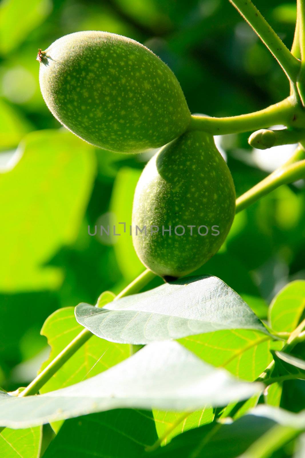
- How far is the green walnut near (112, 91) from me, looking through this camera? Use centimeters. A rough figure will do.
= 23
- Tell me the distance between the camera and the green stem near (80, 340). Use centimeters. A rough figure will do.
= 25
- What distance is the green leaf near (170, 313) from the camera at? Use centimeters. A rough figure will do.
= 21
- How far does the camera sit from the spot at pixel (302, 14)? Use centimeters. A rough figure will do.
= 25
- From where this photo was taken, how far away is the spot at pixel (217, 164)? Use centimeters. A rough figure will do.
= 25
- How far does the spot at pixel (78, 74) lie from the point of view of this shot? Use centimeters. A rough figure will do.
= 23
- Estimate how far from the lens the spot at pixel (181, 226) is. Use centimeters. A rough figure will do.
= 24
- Distance of the green leaf near (170, 313) relative to the green stem near (80, 340)? Use centimeters. A rough figure will do.
= 5
